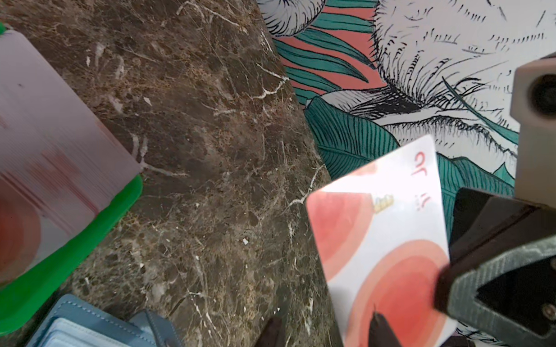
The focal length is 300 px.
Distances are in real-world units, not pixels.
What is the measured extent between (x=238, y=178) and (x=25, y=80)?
211 mm

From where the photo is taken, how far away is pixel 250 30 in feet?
1.679

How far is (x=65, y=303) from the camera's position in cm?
18.8

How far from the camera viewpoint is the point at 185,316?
244 mm

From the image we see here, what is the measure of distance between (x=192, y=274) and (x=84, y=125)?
134 millimetres

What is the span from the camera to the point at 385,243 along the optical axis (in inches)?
3.57

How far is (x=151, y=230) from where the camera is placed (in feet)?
0.807

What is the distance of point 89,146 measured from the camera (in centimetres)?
17.7

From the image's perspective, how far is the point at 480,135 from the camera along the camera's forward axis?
0.533 metres

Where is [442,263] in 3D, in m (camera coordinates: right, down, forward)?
(0.058, 0.029, 0.100)

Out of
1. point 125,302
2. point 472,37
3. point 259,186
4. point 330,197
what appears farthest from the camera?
point 472,37

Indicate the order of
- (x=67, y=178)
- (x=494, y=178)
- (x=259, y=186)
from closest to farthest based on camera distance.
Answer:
1. (x=67, y=178)
2. (x=259, y=186)
3. (x=494, y=178)

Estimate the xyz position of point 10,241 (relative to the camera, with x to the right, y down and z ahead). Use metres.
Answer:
(-0.111, 0.026, 0.148)

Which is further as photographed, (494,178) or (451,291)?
(494,178)

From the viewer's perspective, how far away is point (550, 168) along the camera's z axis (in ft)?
0.443

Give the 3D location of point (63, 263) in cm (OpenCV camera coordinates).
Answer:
(-9.7, 3.9, 15.9)

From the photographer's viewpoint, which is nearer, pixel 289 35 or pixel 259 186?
pixel 259 186

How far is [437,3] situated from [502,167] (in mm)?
319

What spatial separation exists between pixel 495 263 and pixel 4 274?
0.200m

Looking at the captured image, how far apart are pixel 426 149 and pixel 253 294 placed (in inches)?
10.26

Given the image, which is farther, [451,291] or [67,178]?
[67,178]

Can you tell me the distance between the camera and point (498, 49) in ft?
1.594

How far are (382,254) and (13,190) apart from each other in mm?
150
